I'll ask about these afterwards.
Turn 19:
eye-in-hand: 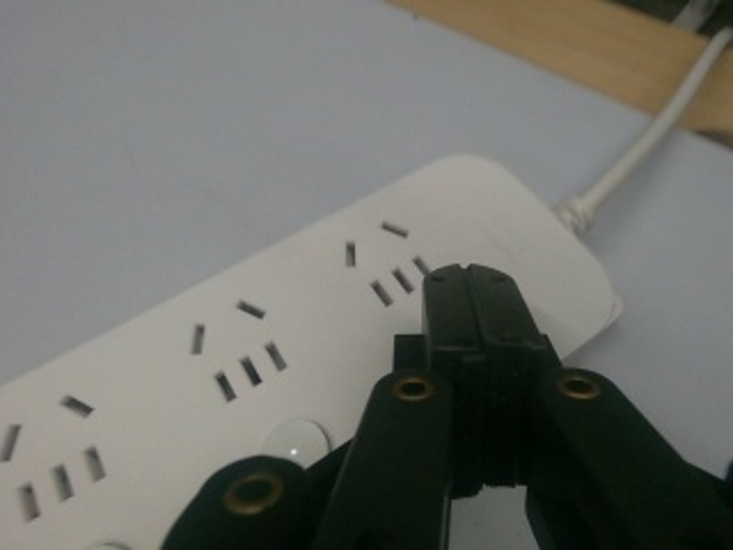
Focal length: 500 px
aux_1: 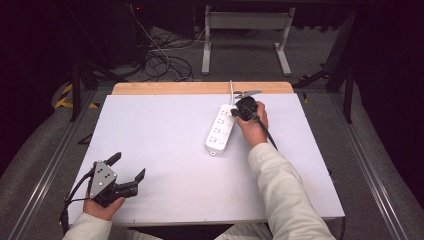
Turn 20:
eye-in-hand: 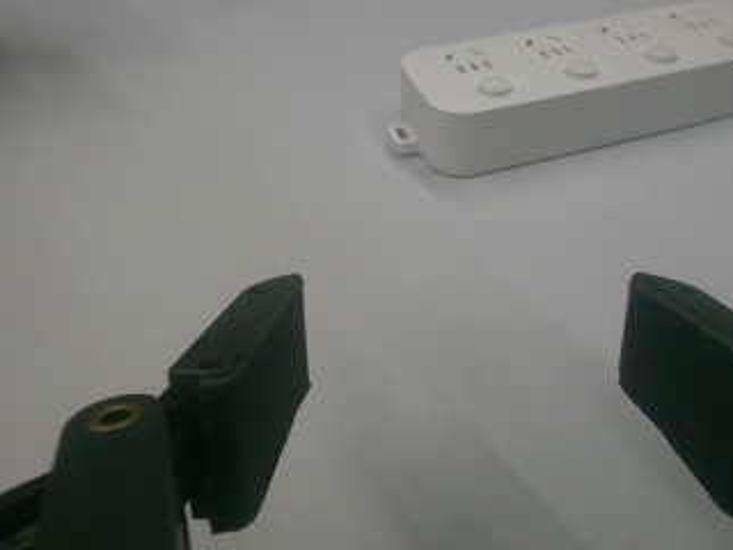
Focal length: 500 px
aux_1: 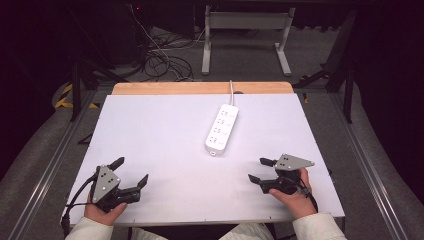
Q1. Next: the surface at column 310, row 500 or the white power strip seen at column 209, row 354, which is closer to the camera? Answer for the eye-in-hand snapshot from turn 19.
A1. The surface at column 310, row 500 is in front.

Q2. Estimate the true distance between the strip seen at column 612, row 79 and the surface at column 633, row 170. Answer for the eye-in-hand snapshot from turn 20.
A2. Roughly 0.040 m in a straight line.

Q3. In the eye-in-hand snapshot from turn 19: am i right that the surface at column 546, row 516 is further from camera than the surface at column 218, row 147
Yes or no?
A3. no

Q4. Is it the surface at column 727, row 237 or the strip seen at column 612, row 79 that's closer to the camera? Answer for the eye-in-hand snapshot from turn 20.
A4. Looks like the surface at column 727, row 237.

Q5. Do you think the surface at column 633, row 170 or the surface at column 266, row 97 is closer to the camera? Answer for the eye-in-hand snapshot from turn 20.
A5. Closer: the surface at column 633, row 170

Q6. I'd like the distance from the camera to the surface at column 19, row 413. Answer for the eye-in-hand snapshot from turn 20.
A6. 0.154 m, roughly.

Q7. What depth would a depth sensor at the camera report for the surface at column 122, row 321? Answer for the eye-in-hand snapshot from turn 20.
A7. Looks like 0.176 m.

